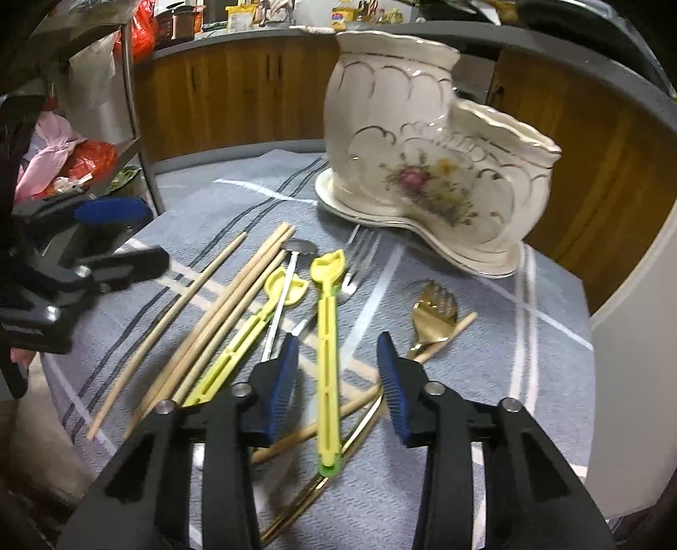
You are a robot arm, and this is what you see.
Comparing the surface at column 347, row 243 with the surface at column 397, row 164, the object at greater depth is the surface at column 347, row 243.
Looking at the surface at column 342, row 326 and the surface at column 488, row 418, what sits nearer the lens is the surface at column 488, row 418.
The surface at column 273, row 381 has a depth from the camera of 3.3 inches.
As far as I can tell, the surface at column 249, row 261 is 7.1 inches from the camera.
Taking depth into account, the surface at column 397, row 164 and the surface at column 488, row 418 are 5.7 inches apart.
